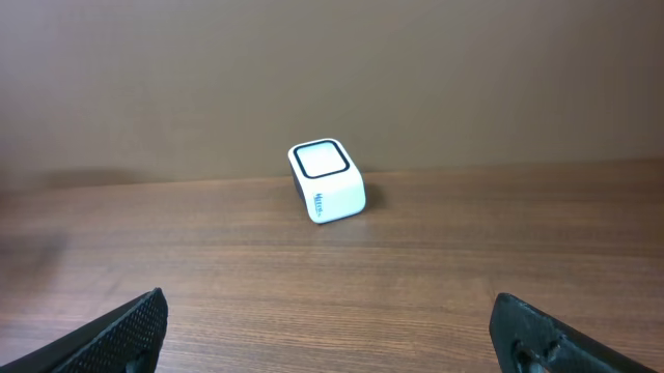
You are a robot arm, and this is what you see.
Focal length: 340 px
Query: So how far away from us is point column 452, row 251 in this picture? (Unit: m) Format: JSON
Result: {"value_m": 0.401}
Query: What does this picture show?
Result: A small white device with a dark square panel sits on a brown wood-grain surface in front of a plain wall, with two dark gripper fingers at the bottom corners.
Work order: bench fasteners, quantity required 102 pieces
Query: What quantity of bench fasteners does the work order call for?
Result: The work order calls for 102 pieces.
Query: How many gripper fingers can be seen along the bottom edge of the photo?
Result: Two fingers
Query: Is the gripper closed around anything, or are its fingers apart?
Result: Its fingers are apart and holding nothing.
